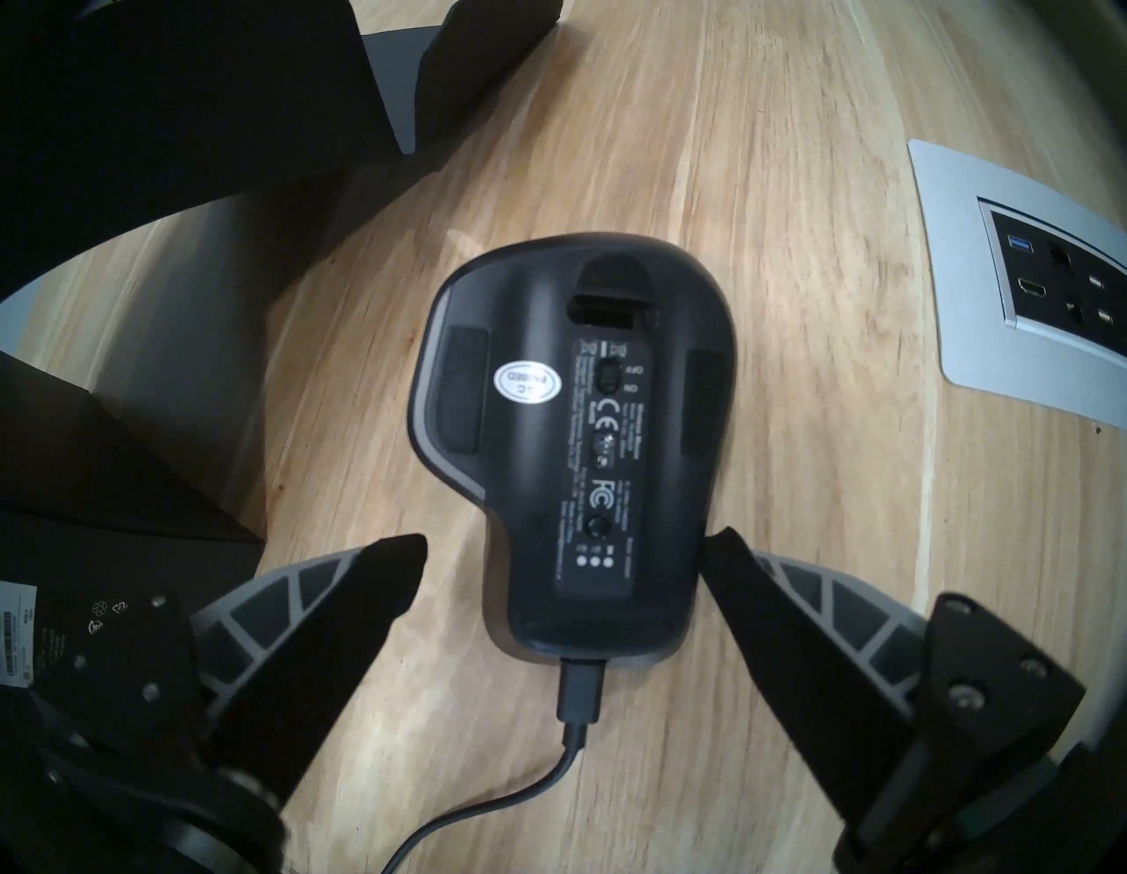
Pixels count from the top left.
(1) The length of the silver oval sticker is what?
Solution: 1.7 cm
(2) What is the Euclidean distance between the silver oval sticker near (525,383) and the mouse near (572,445)?
Solution: 1.9 cm
(3) Give me the width of the silver oval sticker, please.
Solution: 1.0 cm
